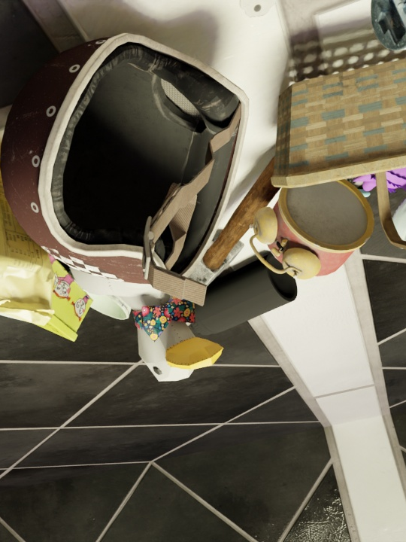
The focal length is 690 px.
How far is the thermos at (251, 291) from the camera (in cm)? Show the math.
Opposite edges: (191, 326), (295, 279)
Actual size parallel to the image plane ≈ 19.5 cm
Size in pixels = √((295 - 191)² + (326 - 279)²) = 114 px
Depth = focal length · actual size / size in pixels = 690 · 19.5 / 114 = 118.0 cm
